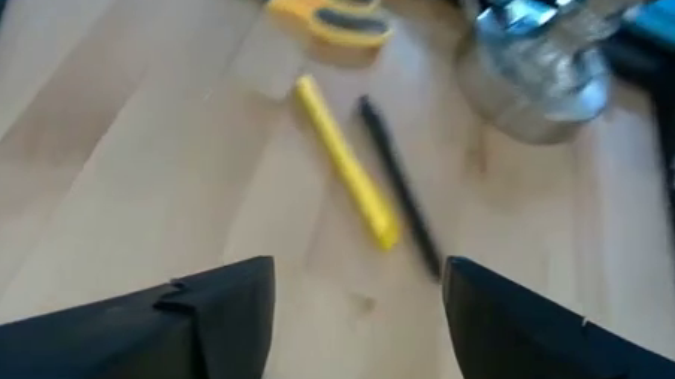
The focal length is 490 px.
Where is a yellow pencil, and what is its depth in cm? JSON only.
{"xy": [377, 211], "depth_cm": 31.0}
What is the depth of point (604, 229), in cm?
37.4
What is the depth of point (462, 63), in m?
0.41
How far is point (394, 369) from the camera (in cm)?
27.6
